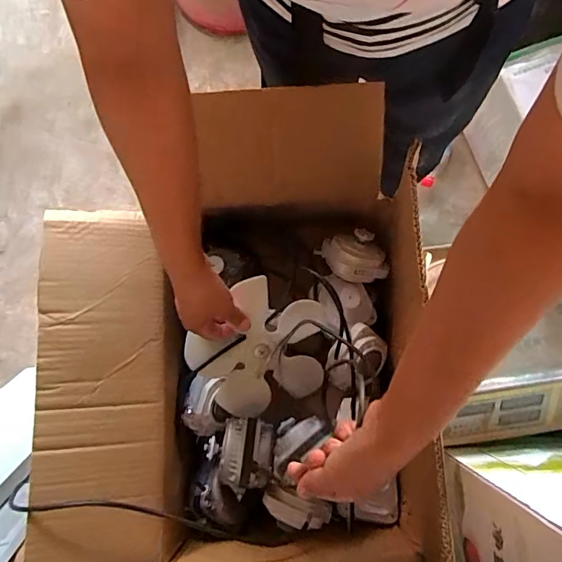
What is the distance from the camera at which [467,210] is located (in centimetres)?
127.9

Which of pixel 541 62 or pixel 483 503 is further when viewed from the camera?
pixel 541 62

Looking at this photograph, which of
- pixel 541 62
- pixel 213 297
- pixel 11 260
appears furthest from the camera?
pixel 11 260

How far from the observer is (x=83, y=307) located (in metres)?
0.54

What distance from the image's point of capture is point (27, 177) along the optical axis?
133.2 cm

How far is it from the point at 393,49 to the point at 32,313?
1.19 metres

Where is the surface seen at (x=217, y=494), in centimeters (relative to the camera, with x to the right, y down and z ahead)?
(-8.3, 28.0, 58.4)

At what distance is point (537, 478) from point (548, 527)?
144 millimetres

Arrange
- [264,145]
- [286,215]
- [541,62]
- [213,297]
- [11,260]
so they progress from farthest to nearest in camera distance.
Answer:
[11,260], [541,62], [286,215], [264,145], [213,297]

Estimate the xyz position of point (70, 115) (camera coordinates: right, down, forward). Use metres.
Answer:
(-0.648, -0.508, 1.371)

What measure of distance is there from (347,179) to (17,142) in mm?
1216

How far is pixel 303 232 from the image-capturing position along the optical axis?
68.5 cm

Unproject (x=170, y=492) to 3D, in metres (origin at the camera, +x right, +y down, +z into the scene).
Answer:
(-0.138, 0.263, 0.554)

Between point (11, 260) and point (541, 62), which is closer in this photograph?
point (541, 62)

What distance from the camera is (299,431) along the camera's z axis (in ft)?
1.83

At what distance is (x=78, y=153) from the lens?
1.35 metres

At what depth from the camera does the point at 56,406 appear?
0.51m

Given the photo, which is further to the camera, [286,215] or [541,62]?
[541,62]

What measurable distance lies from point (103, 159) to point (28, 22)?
0.54m

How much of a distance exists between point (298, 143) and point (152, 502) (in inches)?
18.44

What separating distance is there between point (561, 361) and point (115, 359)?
0.63 meters

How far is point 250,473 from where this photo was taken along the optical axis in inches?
21.37

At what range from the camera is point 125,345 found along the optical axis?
1.810 ft
